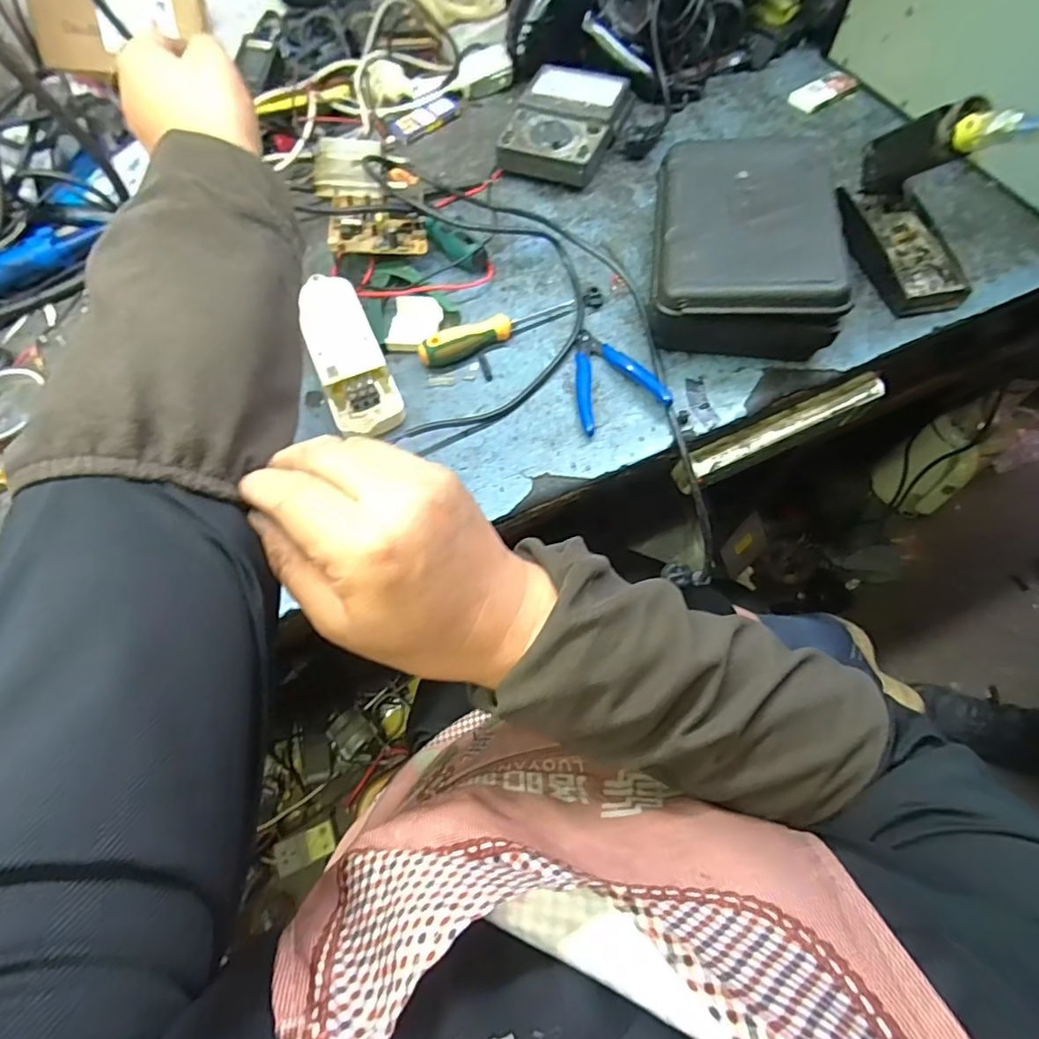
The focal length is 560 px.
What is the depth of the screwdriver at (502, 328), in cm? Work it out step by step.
Edge pixels: (418, 357), (602, 296)
Actual size across the view ≈ 18.5 cm
Size in the image = √((602 − 418)² + (357 − 296)²) = 194 px
Distance = focal length × actual size / size in the image = 560 × 18.5 / 194 = 53.4 cm
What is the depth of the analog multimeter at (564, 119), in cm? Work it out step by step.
Edge pixels: (592, 71), (538, 181)
Actual size across the view ≈ 14.5 cm
Size in the image = √((592 − 538)² + (181 − 71)²) = 123 px
Distance = focal length × actual size / size in the image = 560 × 14.5 / 123 = 66.0 cm
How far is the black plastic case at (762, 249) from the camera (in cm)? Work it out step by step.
Edge pixels: (750, 138), (750, 357)
Actual size across the view ≈ 21.1 cm
Size in the image = 357 − 138 = 219 px
Distance = focal length × actual size / size in the image = 560 × 21.1 / 219 = 54.0 cm
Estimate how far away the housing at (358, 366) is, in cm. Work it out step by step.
Edge pixels: (315, 274), (380, 436)
Actual size across the view ≈ 16.3 cm
Size in the image = √((380 − 315)² + (436 − 274)²) = 175 px
Distance = focal length × actual size / size in the image = 560 × 16.3 / 175 = 52.2 cm
